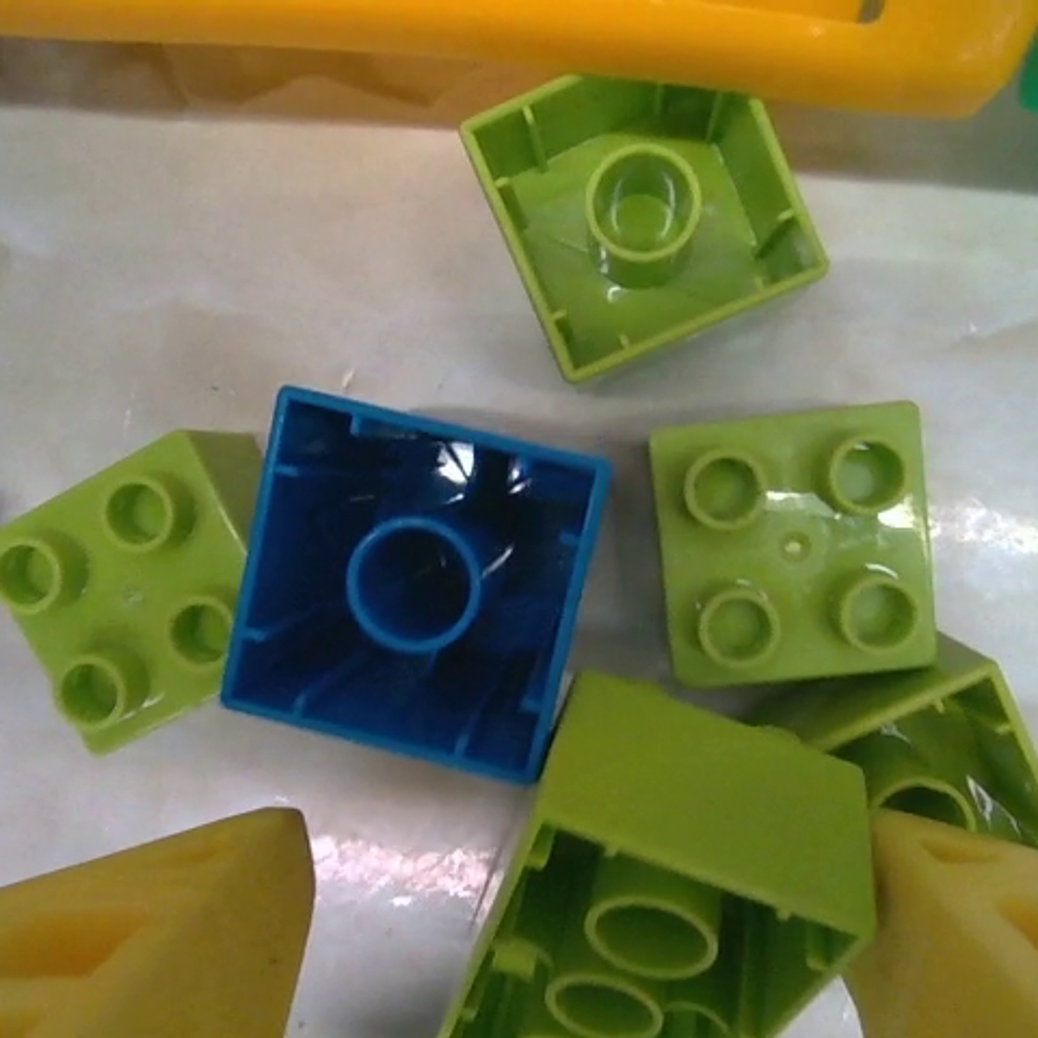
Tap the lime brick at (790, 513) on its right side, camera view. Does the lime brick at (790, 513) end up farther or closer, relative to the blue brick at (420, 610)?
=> closer
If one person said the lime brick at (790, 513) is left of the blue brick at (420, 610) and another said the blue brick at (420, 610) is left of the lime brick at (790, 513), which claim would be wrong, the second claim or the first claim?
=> the first claim
